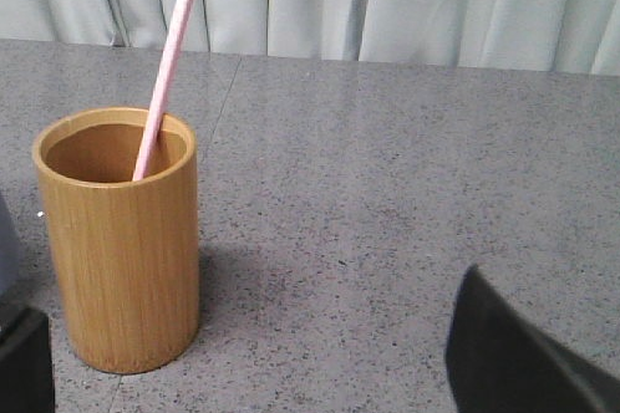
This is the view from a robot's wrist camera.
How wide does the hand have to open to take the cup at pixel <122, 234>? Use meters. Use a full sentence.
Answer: The cup at pixel <122, 234> is approximately 0.077 m in width.
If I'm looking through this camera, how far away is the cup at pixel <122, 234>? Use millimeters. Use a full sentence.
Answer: From the lens, the cup at pixel <122, 234> is about 296 mm away.
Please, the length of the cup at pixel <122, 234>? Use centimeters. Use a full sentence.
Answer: The span of the cup at pixel <122, 234> along its longest direction is 14.9 cm.
